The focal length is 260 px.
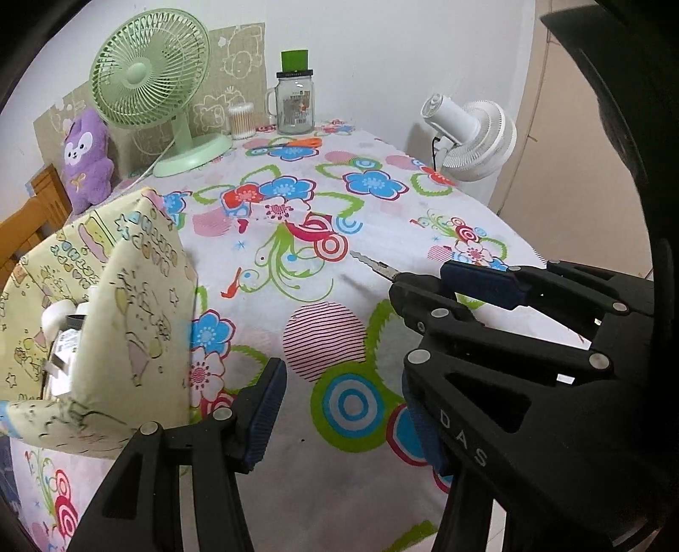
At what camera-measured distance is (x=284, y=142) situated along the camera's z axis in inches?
16.49

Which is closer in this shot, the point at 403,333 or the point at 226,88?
the point at 403,333

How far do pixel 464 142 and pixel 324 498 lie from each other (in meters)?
0.811

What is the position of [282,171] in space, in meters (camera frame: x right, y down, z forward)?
(-0.084, -0.178, 0.333)

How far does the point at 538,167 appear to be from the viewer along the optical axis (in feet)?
2.565

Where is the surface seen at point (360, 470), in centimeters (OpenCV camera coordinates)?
(1.0, 9.8, 12.3)

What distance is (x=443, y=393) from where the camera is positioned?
61 millimetres

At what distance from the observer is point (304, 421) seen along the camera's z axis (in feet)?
0.460

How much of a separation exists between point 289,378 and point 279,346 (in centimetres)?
2.5

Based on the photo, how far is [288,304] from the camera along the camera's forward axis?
0.192 m

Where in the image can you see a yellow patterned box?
[106,323]

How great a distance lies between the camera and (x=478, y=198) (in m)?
1.099

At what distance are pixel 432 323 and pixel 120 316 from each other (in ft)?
0.425

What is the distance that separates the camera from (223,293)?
7.77 inches

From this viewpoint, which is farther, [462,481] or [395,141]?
[395,141]

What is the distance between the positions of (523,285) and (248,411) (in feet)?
0.420

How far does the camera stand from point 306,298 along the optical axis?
0.643 feet

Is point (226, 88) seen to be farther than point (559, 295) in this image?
Yes
